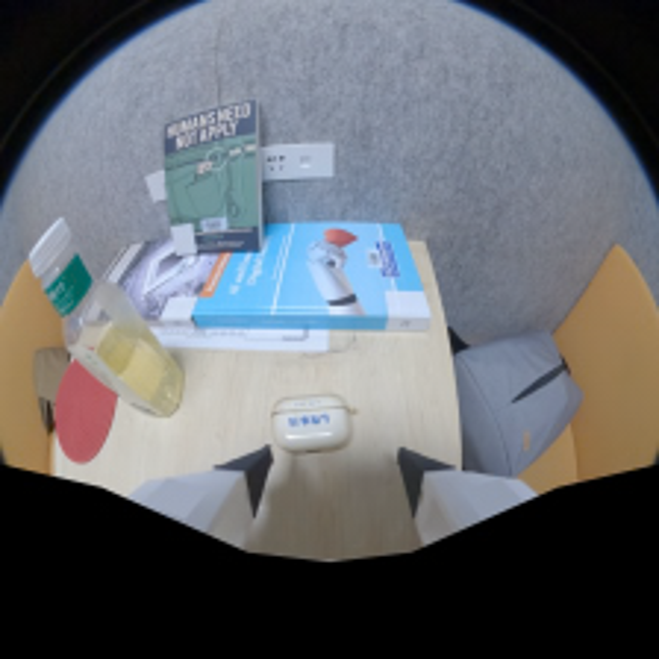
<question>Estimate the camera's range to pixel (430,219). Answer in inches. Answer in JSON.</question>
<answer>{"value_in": 13.5}</answer>
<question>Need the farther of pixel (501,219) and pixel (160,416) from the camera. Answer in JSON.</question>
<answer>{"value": "pixel (501,219)"}</answer>
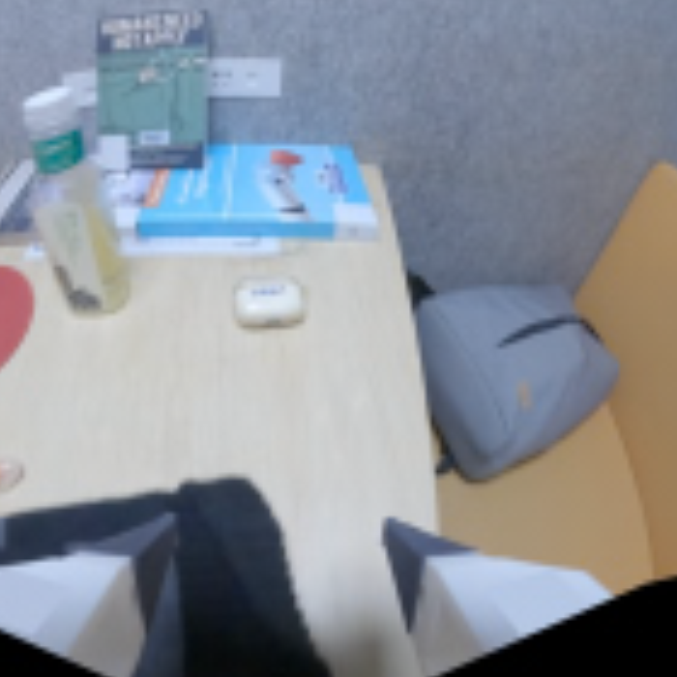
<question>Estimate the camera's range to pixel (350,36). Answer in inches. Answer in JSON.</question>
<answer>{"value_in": 16.6}</answer>
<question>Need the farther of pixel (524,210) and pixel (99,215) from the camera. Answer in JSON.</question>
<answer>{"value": "pixel (524,210)"}</answer>
